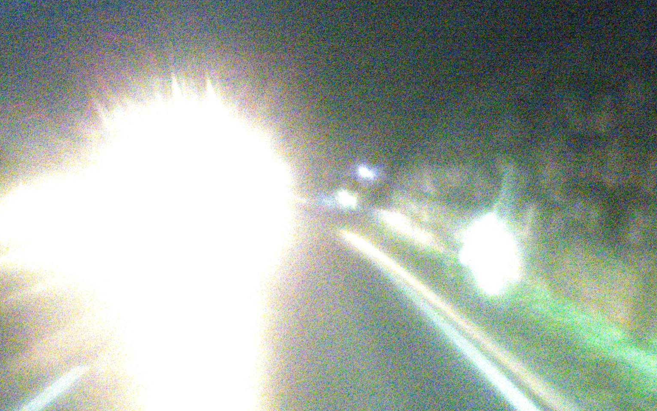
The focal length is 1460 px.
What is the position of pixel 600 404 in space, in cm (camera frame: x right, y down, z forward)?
(178, 129, 951)

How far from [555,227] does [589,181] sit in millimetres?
1497

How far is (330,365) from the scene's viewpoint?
12560mm

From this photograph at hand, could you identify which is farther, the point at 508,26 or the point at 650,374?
the point at 508,26

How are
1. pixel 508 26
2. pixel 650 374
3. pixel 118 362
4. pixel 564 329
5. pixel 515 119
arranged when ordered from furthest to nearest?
pixel 508 26 > pixel 515 119 > pixel 564 329 > pixel 118 362 > pixel 650 374

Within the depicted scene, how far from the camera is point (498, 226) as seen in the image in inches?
689

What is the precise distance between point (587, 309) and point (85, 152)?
122 ft

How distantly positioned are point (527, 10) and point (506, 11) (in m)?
7.27

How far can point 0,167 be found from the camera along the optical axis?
1331 inches

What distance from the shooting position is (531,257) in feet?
61.2

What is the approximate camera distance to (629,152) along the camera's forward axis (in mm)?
13808

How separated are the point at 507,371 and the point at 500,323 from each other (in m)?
3.38

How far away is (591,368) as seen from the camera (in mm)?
11083

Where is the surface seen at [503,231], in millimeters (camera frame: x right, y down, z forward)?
(2102, 316, 17517)

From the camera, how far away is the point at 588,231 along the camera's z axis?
588 inches

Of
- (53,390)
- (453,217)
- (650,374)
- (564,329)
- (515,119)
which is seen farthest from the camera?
(515,119)

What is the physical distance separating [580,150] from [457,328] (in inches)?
96.6

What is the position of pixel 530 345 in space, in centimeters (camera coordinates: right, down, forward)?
(180, 123, 1299)

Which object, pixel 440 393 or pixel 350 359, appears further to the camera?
pixel 350 359

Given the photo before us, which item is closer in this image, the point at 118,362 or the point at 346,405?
the point at 346,405

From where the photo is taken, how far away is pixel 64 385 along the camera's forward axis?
10.9m

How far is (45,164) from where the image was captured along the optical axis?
40352mm

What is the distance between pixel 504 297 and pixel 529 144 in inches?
149
